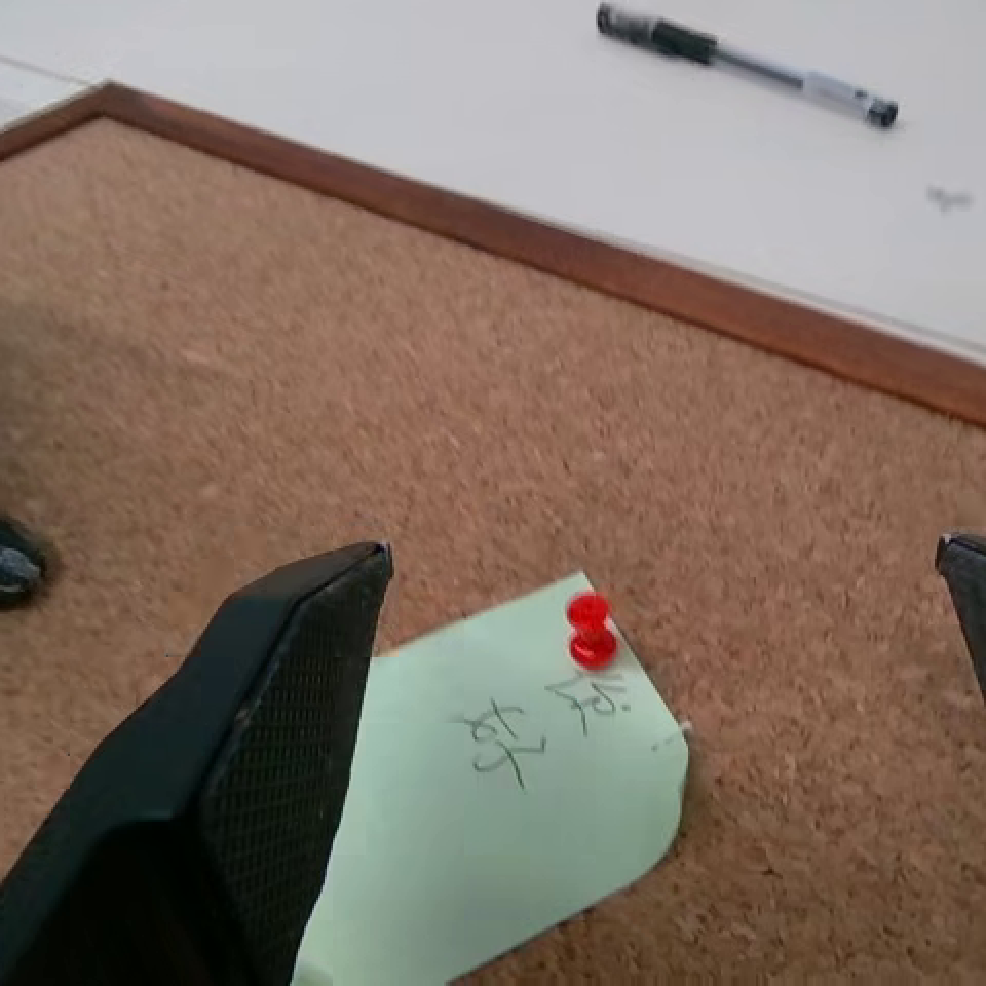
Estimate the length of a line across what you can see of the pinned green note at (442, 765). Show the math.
Physical span ≈ 4.9 cm
Opposite edges: (383, 657), (535, 935)
Span in the image = √((535 − 383)² + (935 − 657)²) = 317 px
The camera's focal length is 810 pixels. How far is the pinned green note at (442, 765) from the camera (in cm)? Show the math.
Distance = focal length × physical span / span in the image = 810 × 4.9 / 317 = 12.5 cm
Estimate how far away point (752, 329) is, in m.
0.184
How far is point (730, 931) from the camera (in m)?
0.106
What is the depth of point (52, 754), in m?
0.125
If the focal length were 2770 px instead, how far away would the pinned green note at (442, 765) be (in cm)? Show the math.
Distance = focal length × physical span / span in the image = 2770 × 4.9 / 317 = 42.8 cm
